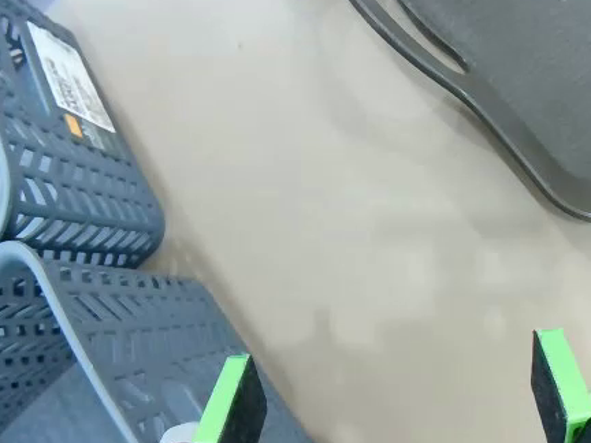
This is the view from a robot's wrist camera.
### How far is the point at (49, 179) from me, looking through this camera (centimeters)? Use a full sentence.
Relative to the camera, the point at (49, 179) sits at a depth of 19.6 centimeters.

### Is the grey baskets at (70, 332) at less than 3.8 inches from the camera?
No.

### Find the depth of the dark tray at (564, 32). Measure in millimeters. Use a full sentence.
From the viewpoint of this photo, the dark tray at (564, 32) is 218 millimeters away.

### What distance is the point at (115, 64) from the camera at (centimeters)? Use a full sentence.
The z-distance from the camera to the point at (115, 64) is 31.5 centimeters.

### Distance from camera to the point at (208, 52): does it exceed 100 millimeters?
Yes.

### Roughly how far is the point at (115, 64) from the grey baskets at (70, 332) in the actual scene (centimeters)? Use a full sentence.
Measured in 3D, the distance from the point at (115, 64) to the grey baskets at (70, 332) is 22.4 centimeters.

